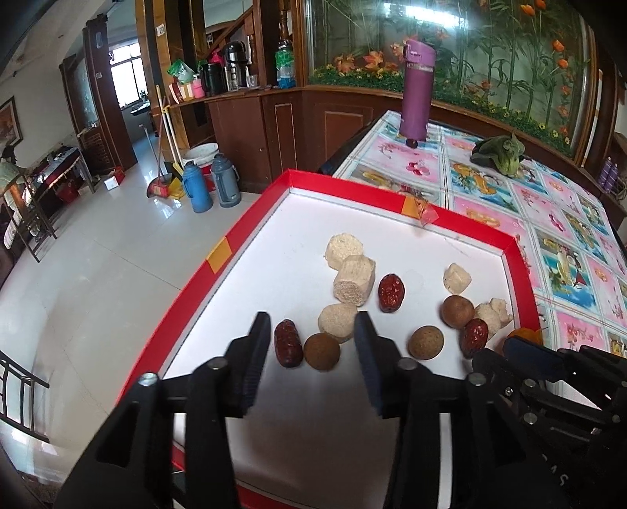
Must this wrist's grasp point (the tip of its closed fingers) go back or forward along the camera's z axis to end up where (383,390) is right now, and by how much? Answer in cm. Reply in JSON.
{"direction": "back", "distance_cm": 6.2}

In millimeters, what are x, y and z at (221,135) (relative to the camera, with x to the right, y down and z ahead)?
(-590, -813, 1375)

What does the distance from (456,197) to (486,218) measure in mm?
52

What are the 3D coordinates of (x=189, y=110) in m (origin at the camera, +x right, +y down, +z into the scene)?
(-0.956, -1.159, 1.454)

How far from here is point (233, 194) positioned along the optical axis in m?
1.500

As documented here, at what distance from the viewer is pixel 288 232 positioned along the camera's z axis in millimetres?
216

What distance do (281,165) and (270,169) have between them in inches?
3.01

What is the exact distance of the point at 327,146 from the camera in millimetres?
1355

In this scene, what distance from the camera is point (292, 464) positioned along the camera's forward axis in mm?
97

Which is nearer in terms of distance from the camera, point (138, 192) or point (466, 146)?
point (466, 146)

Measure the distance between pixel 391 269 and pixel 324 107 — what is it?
4.298ft

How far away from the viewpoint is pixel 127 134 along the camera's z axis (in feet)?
7.317

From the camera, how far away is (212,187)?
61.93 inches

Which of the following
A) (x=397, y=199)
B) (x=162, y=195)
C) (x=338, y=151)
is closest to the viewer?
(x=397, y=199)

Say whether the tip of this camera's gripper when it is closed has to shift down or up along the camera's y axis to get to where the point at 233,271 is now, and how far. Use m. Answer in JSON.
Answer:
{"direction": "up", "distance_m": 0.024}

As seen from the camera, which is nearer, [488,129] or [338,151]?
[338,151]

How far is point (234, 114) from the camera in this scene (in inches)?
48.11

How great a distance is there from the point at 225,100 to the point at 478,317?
61.34 inches

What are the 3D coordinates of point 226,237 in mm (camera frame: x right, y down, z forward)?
(-64, -16, 174)

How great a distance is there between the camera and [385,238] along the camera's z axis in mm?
215

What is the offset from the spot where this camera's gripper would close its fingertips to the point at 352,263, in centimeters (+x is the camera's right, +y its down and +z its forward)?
(2.8, -3.1, 3.0)

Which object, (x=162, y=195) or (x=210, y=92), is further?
(x=162, y=195)

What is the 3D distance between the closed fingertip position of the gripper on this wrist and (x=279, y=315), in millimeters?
38

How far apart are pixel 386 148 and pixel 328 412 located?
1.314 ft

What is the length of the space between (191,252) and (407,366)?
140.4cm

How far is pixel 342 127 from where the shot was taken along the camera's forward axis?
1227 millimetres

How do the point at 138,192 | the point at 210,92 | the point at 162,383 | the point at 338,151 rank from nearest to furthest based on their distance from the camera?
1. the point at 162,383
2. the point at 338,151
3. the point at 210,92
4. the point at 138,192
